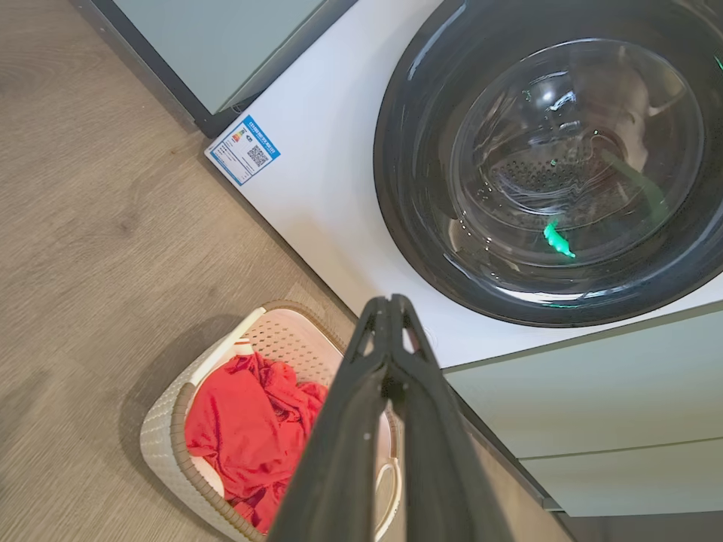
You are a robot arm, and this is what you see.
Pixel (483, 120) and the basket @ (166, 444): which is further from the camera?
pixel (483, 120)
